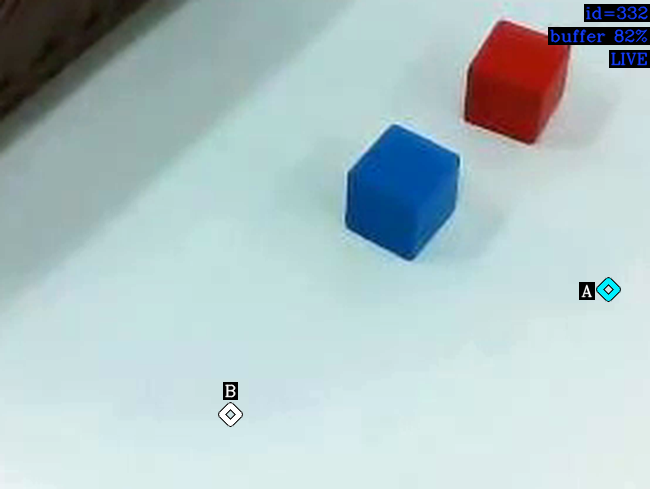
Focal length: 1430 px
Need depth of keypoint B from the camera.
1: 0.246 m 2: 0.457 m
2

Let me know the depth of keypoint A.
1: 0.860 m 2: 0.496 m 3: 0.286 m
2

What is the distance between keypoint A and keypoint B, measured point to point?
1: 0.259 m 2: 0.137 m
2

